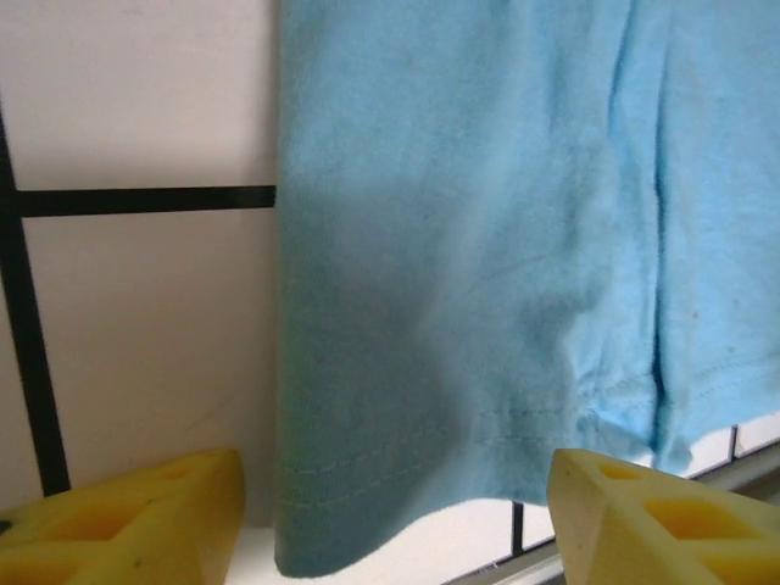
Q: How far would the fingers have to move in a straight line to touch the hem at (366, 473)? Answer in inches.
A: 0.2 inches
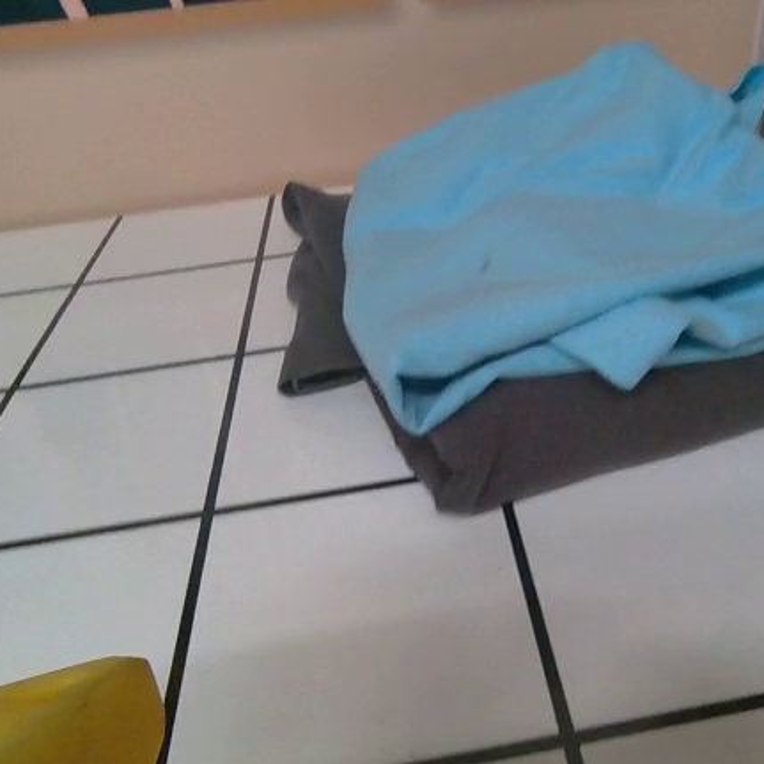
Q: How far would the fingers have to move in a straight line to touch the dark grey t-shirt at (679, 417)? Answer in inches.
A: 5.9 inches
